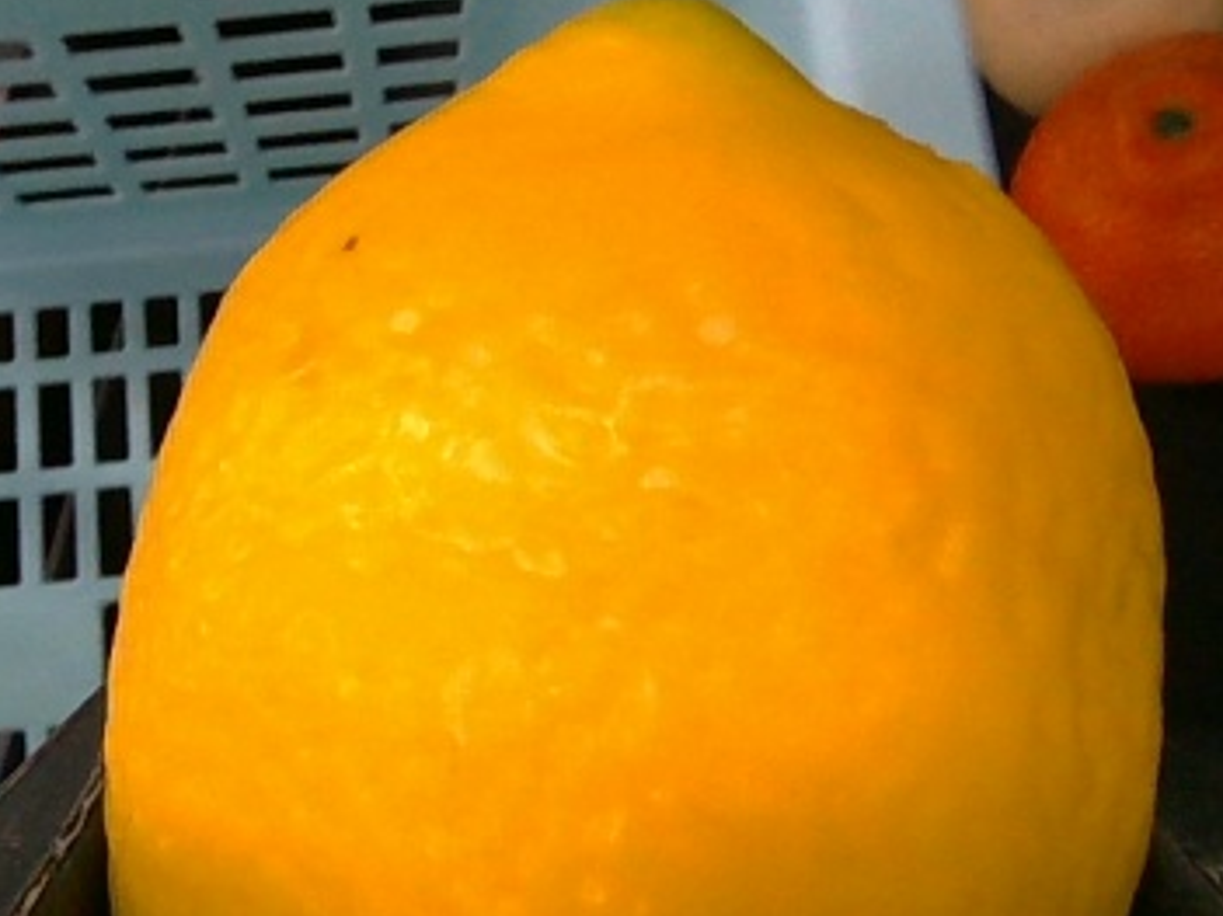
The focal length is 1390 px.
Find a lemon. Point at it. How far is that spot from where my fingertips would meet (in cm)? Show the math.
Where the fingertips would meet: pixel (579, 718), depth: about 10.0 cm
Lemon: pixel (635, 684), depth: about 6.4 cm
Ahead = object depth - fingertip depth = 6.4 - 10.0 = -3.6 cm
Right of the fingertips: about 0.0 cm
Down from the fingertips: about -1.0 cm
Total distance = sqrt(ahead^2 + right^2 + down^2) = sqrt((-3.6)^2 + 0.0^2 + (-1.0)^2) = 3.7 cm
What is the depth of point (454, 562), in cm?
6.6
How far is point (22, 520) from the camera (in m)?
0.322
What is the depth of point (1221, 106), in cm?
36.0
